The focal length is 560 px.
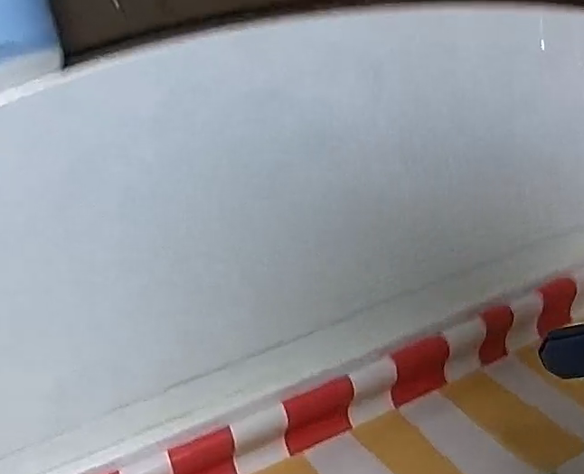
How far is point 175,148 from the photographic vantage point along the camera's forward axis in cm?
28.5

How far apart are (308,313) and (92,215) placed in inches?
5.51

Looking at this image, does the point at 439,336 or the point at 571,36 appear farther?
the point at 571,36

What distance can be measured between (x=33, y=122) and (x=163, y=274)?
0.107 metres

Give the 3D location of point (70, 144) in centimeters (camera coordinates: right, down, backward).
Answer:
(-10.7, -5.1, -26.2)

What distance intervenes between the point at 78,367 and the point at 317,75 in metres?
0.210

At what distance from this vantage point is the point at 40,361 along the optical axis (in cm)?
27.0

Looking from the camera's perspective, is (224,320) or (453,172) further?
(453,172)

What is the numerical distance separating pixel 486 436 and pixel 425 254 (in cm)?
12.5

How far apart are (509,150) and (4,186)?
323mm

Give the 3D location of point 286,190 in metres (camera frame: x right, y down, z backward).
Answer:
(-0.003, -0.026, -0.314)

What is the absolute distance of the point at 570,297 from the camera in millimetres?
394

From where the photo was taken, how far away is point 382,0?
0.397 meters

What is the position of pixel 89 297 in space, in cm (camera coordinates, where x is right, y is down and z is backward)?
(-10.6, 2.9, -27.7)

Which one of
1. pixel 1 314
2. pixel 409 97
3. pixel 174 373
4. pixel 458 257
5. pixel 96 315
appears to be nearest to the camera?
pixel 1 314

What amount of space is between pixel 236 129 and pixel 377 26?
0.364ft

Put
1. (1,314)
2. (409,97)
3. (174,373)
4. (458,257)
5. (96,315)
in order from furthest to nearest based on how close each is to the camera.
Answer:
(458,257) > (409,97) > (174,373) > (96,315) > (1,314)

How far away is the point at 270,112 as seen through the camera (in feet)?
0.995

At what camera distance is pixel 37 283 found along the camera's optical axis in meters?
0.264

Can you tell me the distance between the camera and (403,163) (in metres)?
0.344

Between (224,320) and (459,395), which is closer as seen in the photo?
(224,320)

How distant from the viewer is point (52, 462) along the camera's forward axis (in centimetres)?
27.6

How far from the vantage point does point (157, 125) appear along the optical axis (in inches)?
10.99
